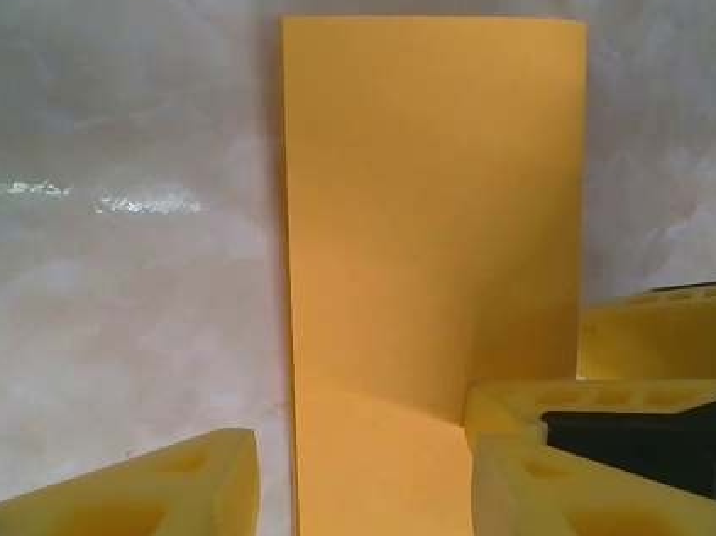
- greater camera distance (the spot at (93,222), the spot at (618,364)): The spot at (618,364)
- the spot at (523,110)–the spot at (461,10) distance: 54 mm
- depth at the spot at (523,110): 152 mm
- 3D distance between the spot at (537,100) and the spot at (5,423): 133 mm
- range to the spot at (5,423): 134 mm
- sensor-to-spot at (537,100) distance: 153 mm
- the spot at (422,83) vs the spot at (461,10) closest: The spot at (422,83)
